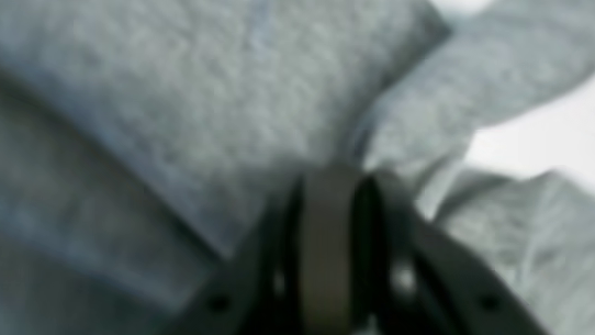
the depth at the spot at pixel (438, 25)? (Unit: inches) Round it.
6 in.
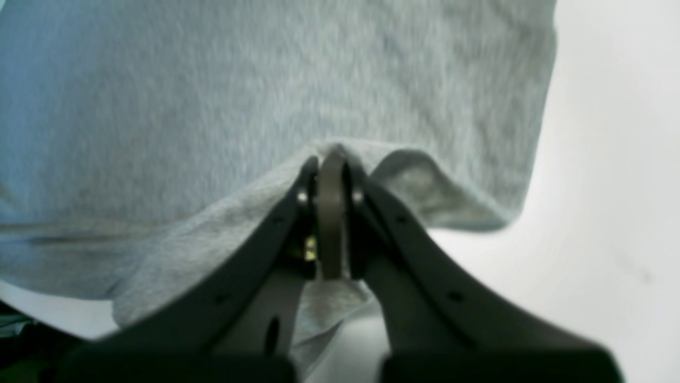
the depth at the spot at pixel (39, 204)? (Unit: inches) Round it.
10 in.
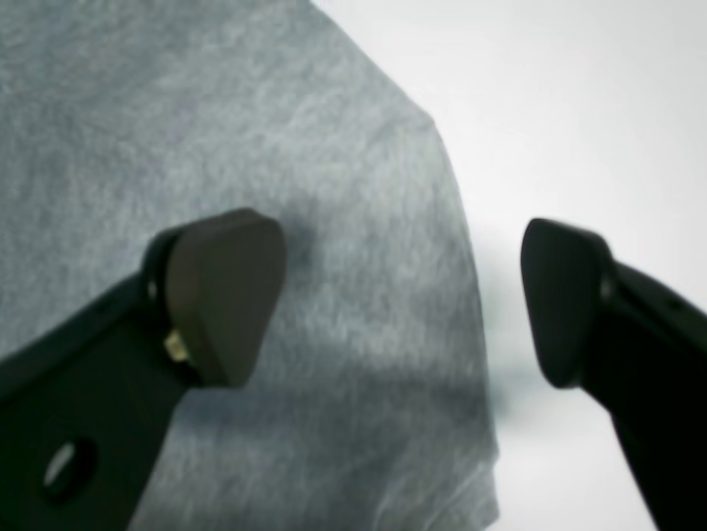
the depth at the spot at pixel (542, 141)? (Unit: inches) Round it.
7 in.
